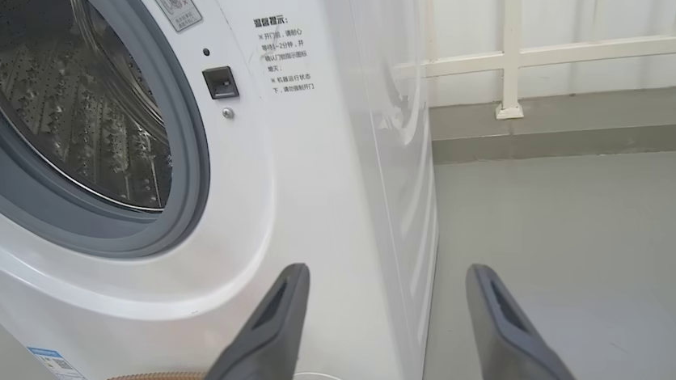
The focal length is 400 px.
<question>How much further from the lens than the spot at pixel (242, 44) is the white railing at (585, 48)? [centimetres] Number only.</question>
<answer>66.5</answer>
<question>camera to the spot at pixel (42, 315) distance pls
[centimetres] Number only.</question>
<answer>51.7</answer>
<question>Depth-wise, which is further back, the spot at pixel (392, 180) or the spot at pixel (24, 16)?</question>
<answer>spot at pixel (24, 16)</answer>
